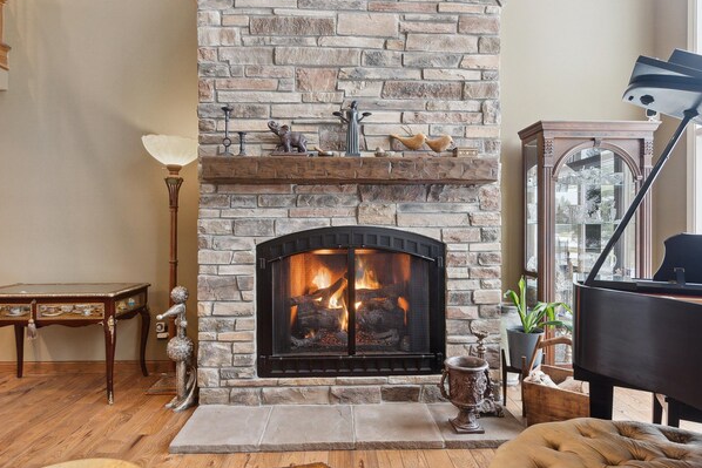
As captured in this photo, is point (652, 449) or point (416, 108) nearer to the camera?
point (652, 449)

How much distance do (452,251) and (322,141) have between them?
1.10m

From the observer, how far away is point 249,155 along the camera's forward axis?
8.95 feet

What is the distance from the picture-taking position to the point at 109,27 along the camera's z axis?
10.9ft

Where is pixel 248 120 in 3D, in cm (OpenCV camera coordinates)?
(-65, -72, 273)

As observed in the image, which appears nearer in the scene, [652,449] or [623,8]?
[652,449]

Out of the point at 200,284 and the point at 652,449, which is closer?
the point at 652,449

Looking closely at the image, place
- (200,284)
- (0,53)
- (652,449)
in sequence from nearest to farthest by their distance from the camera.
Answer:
(652,449) → (200,284) → (0,53)

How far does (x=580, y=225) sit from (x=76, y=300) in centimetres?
356

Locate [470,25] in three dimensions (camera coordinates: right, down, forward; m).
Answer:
(0.76, -1.34, 2.77)

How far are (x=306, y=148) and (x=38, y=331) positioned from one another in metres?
2.59

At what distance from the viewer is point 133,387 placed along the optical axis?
3079mm

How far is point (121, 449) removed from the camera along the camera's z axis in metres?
2.24

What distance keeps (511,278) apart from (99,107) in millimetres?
3528

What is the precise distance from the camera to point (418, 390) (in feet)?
9.07

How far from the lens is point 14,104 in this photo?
3327 millimetres

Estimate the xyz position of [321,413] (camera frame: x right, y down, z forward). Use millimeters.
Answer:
(-180, 1076, 2588)

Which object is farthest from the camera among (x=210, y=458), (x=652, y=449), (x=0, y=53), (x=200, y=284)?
(x=0, y=53)

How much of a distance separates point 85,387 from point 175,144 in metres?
1.86

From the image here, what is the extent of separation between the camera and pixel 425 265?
9.26 ft

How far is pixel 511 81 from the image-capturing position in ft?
11.5

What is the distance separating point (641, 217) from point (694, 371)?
85.6 inches

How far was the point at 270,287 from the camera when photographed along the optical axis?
9.06 ft
